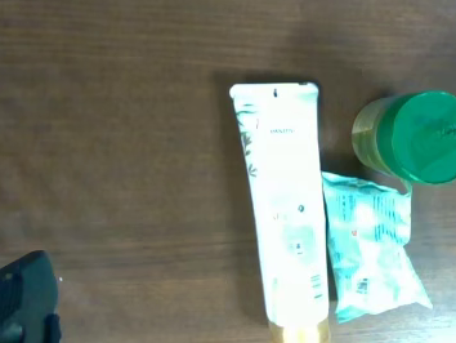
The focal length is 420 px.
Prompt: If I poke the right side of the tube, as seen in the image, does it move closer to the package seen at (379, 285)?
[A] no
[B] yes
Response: [A]

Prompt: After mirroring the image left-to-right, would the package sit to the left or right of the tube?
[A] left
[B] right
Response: [A]

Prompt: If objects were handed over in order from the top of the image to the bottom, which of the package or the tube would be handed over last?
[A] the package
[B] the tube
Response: [A]

